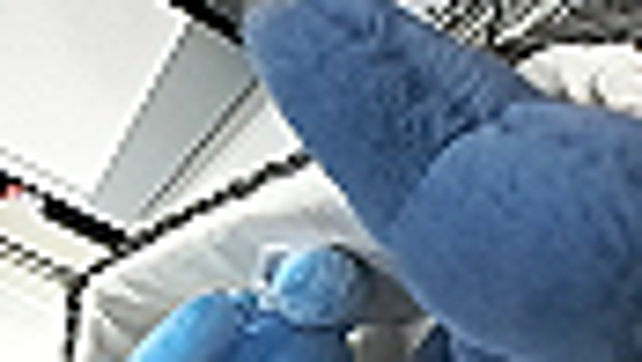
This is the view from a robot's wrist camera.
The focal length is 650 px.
1. Give me the depth of point (180, 151). In m, please.
1.229 metres.
2. Give the depth of point (77, 166) relative to the camera. In m, please.
1.451 metres.
3. How far off is point (129, 84) from whoever took this picture, in m?
1.110 metres.
4. Camera distance of point (84, 25), in m?
1.013 metres.
5. Checking: how far is point (180, 151) from point (77, 181), in m?
0.432 metres.
6. In terms of distance to the camera, which is greater: point (99, 33) or point (77, 181)?
Point (77, 181).
